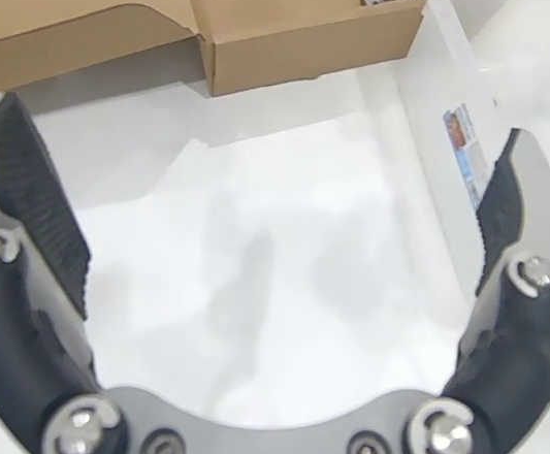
Which sits further from the lens, the surface at (137, 411) or the surface at (455, 115)? Answer: The surface at (455, 115).
In this picture, how far from the camera is the surface at (110, 292)? Answer: 28.4 cm.
Along the camera's optical axis, how much farther is the surface at (515, 4) than the surface at (1, 337)? Answer: 22.0 cm.
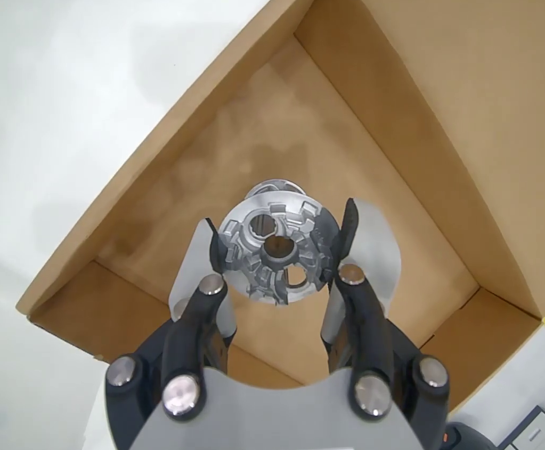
Which sits further from the lens, the metal hub at (270, 257) or the surface at (381, 153)? Answer: The surface at (381, 153).
In this picture, how far from the camera is the surface at (503, 178)? Answer: 12.9 cm.
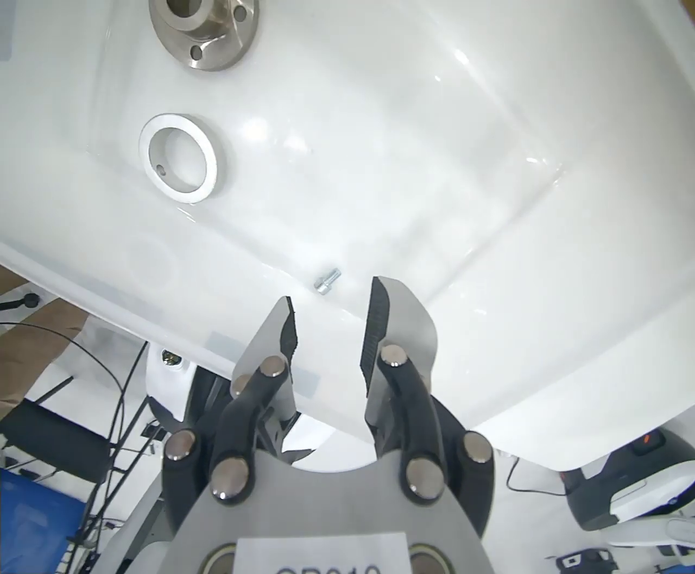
Which sits further from the lens, the surface at (233, 410) or the small bolt at (327, 282)? Answer: The small bolt at (327, 282).
In this picture, how far from the camera is the surface at (253, 13)? Answer: 11.9 cm.
